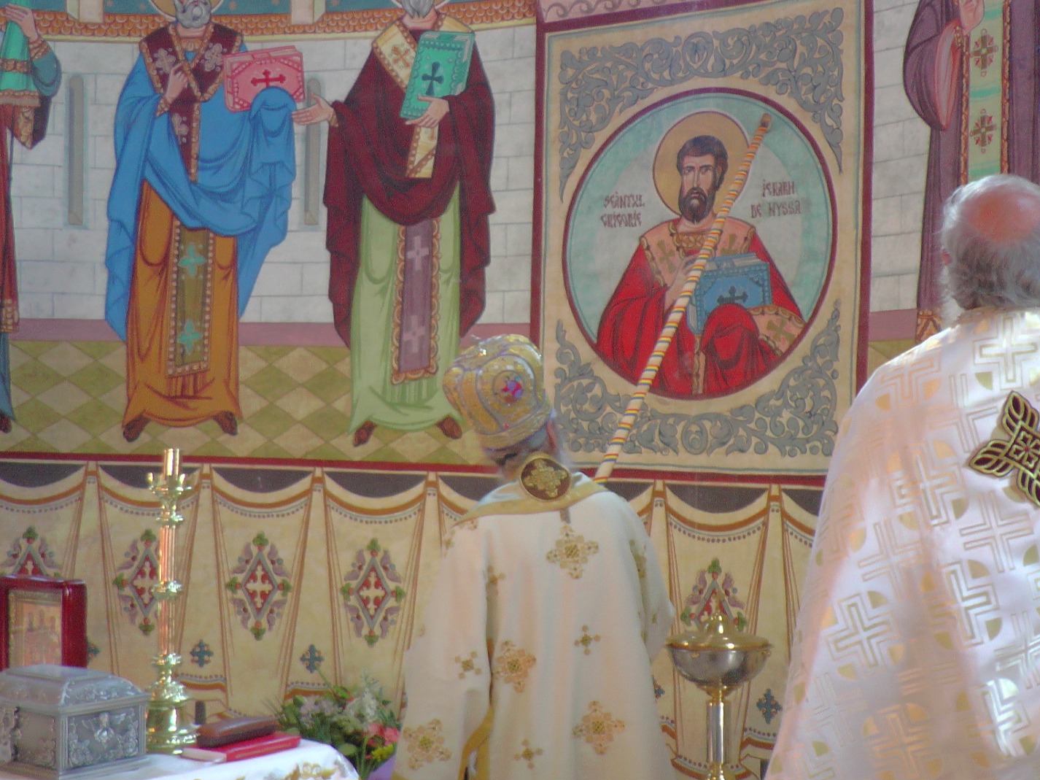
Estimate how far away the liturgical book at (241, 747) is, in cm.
250.0
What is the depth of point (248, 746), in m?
2.491
